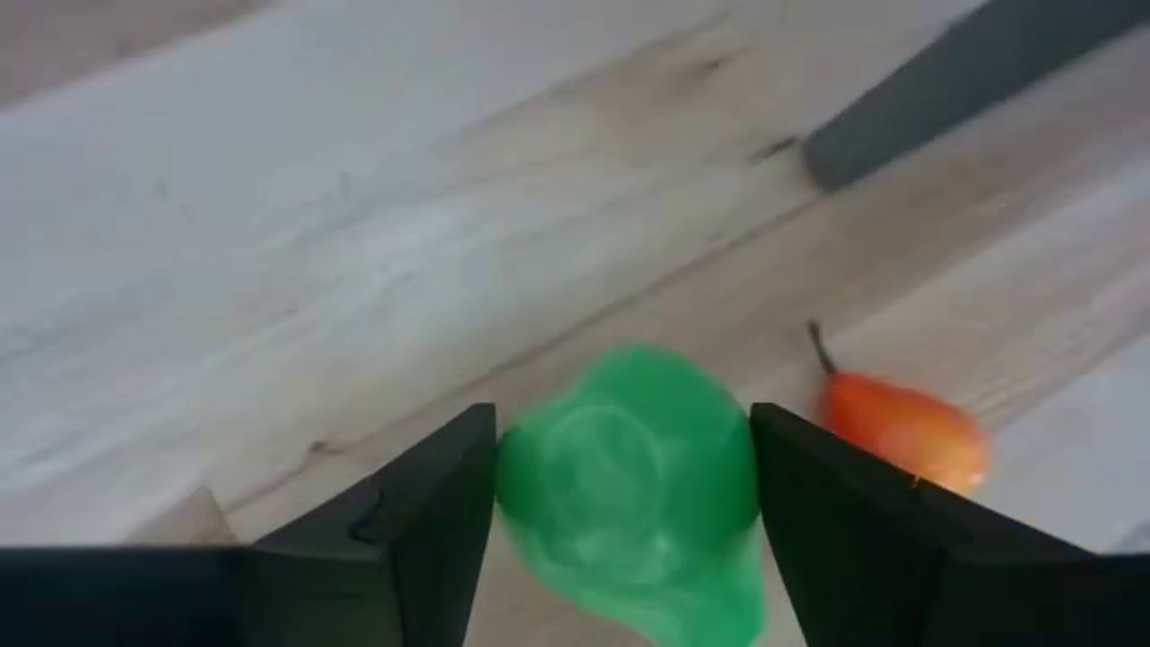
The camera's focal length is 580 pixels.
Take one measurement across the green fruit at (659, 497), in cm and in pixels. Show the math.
Real size ~ 4.3 cm
Opposite edges: (498, 506), (757, 492)
Size in pixels = sqrt((757 - 498)**2 + (506 - 492)**2) = 259 px
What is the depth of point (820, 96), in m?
0.151
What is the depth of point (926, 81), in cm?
10.5
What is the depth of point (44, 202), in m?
0.122
